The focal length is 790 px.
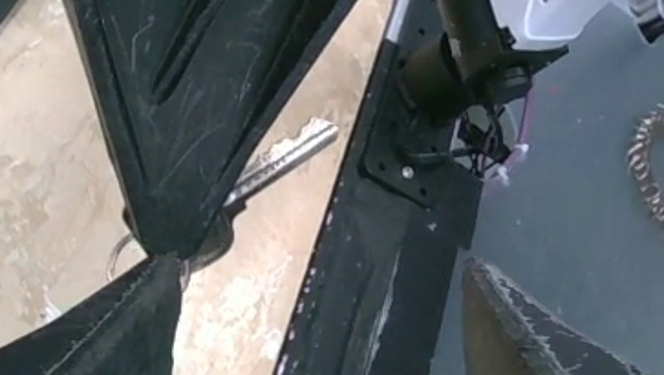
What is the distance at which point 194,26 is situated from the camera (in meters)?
0.15

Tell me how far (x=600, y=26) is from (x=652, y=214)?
0.684 ft

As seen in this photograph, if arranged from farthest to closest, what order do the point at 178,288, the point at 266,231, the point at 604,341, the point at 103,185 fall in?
the point at 604,341
the point at 266,231
the point at 103,185
the point at 178,288

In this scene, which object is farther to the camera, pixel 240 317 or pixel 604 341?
pixel 604 341

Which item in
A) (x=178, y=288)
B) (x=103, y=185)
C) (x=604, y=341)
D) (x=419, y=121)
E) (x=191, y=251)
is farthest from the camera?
(x=604, y=341)

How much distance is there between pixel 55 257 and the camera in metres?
0.47

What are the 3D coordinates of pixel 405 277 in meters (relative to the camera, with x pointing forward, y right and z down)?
(0.584, 0.055, 0.066)

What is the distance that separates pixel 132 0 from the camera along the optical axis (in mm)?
152

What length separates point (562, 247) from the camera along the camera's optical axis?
26.84 inches

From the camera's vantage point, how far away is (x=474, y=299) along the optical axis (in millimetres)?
132

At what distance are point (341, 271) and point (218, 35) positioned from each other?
414mm

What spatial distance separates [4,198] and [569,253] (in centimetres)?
45.9

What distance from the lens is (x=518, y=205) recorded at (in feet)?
2.20

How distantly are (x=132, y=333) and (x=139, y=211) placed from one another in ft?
0.17

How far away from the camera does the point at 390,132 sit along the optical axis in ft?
2.03

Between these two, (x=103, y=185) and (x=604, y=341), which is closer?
(x=103, y=185)

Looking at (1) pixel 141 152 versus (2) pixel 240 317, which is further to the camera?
(2) pixel 240 317

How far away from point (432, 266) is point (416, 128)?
0.363 feet

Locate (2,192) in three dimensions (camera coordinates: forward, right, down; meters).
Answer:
(0.463, -0.191, 0.003)

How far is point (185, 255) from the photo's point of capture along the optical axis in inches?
6.75

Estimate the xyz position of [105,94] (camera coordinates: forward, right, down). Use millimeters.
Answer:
(155, -44, -18)

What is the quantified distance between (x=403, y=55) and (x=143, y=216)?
50.8 cm

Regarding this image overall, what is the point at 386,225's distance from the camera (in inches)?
23.29
